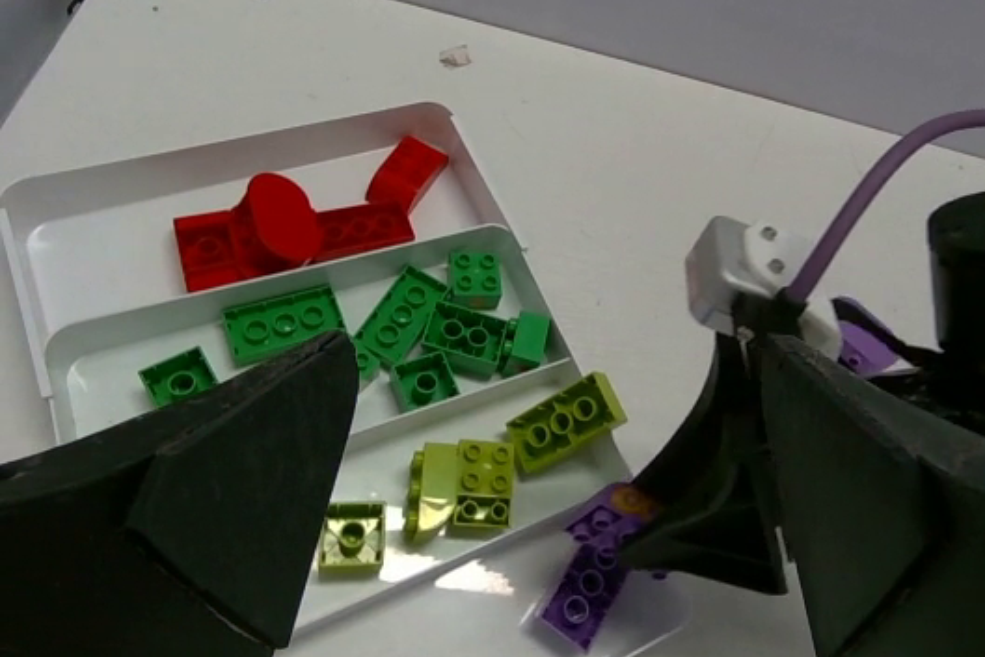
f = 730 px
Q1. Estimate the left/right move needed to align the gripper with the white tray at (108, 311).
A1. About 10.4 inches left, I think.

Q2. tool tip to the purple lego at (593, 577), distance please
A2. The fingertips are 11.4 inches from the purple lego at (593, 577).

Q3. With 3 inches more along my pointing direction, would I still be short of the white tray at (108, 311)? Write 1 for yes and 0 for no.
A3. 1

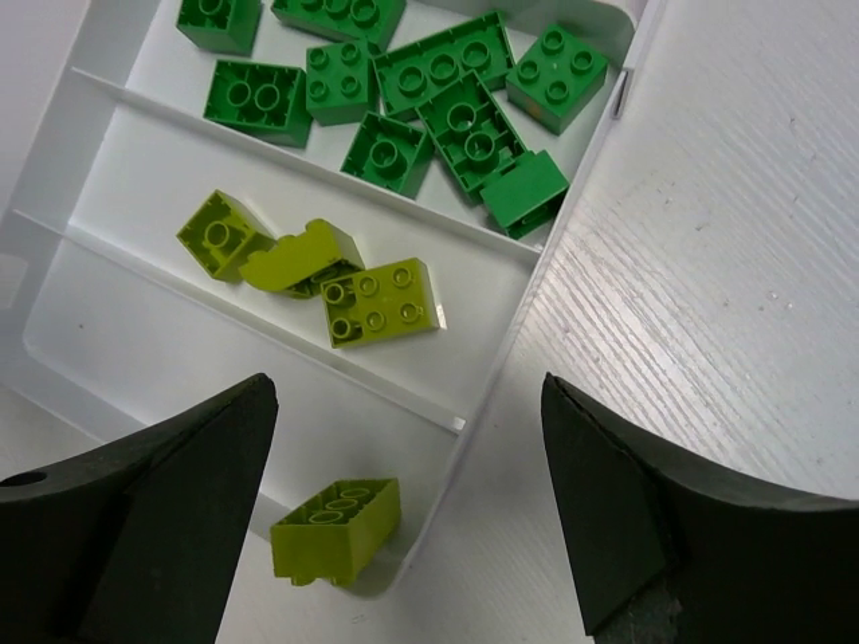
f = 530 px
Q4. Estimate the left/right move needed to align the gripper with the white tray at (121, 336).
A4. About 6.5 inches left, I think.

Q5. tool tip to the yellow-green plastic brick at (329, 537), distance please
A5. The fingertips are 2.9 inches from the yellow-green plastic brick at (329, 537).

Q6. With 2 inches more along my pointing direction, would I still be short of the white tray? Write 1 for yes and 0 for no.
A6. 1

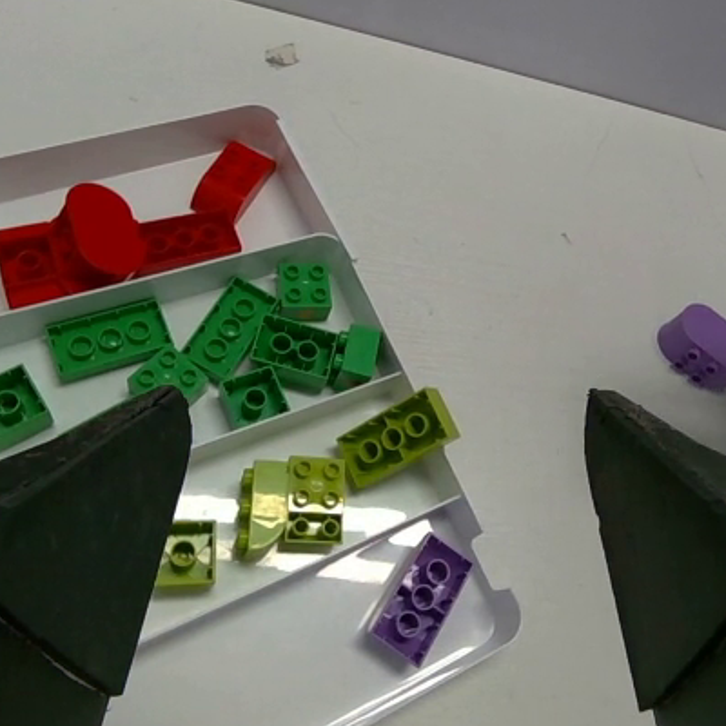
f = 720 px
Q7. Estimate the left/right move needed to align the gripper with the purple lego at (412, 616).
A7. About 0.3 inches right, I think.

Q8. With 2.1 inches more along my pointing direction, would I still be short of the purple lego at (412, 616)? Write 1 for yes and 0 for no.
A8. 0

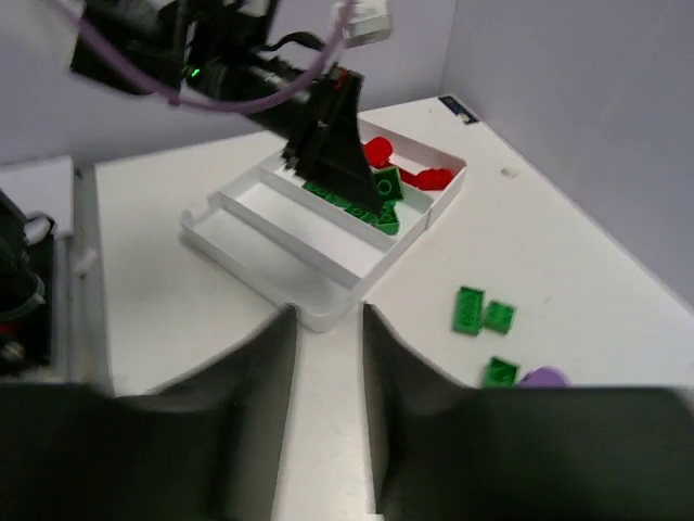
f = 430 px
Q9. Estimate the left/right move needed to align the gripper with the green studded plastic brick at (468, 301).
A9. About 6.2 inches right, I think.

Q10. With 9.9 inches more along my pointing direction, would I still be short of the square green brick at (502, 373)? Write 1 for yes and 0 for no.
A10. 0

